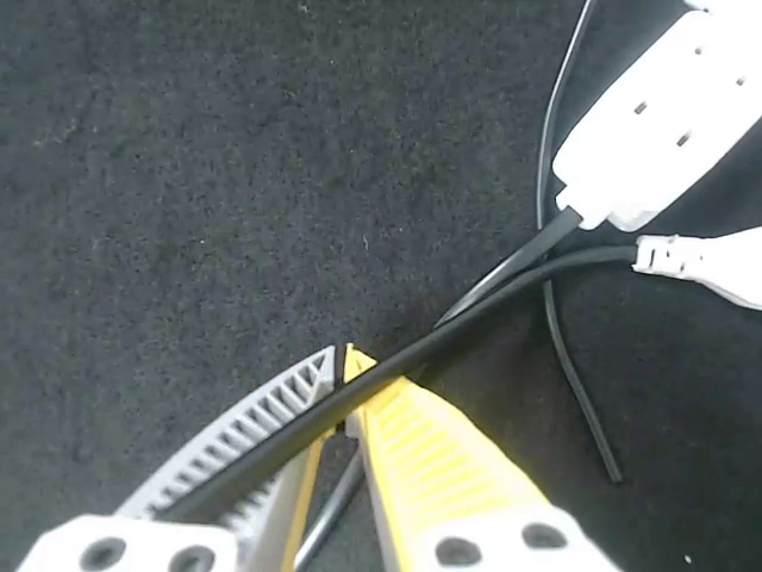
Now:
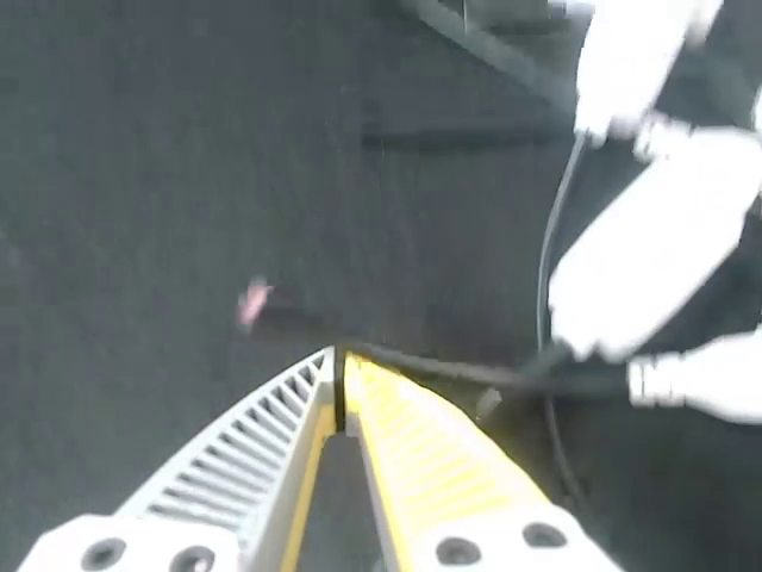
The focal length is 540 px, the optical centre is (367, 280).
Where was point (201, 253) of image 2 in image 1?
[138, 102]
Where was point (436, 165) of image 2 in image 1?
out of view
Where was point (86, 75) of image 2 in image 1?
out of view
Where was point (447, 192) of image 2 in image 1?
[435, 21]
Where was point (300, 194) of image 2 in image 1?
[255, 27]
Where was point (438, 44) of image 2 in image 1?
out of view
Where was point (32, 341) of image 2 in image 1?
out of view
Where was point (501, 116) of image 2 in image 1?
out of view
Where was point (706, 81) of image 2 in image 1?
out of view
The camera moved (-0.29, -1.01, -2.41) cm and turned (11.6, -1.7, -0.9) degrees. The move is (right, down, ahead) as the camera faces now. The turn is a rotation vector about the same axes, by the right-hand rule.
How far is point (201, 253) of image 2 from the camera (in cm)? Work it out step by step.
Same point in image 1: (138, 102)
Lens distortion: small
With the camera's turn undone = (138, 102) rotated by (-11.6, 1.7, 0.9) degrees = (168, 215)
Parallax in y = 215 - 253 = -38 px
Pixels from centre = 215 - 280 = -65 px
Depth = (focal length * move down - pixels from centre * move ahead) / parallax = (540 * (-1.01) - (-65) * (-2.41)) / (-38) = (-545.4 - 156.65) / (-38) = -702.05 / (-38) = 18.5 cm
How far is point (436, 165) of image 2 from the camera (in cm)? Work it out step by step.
Same point in image 1: out of view, so can't triangulate
Depth by eye ≈ 19.5 cm
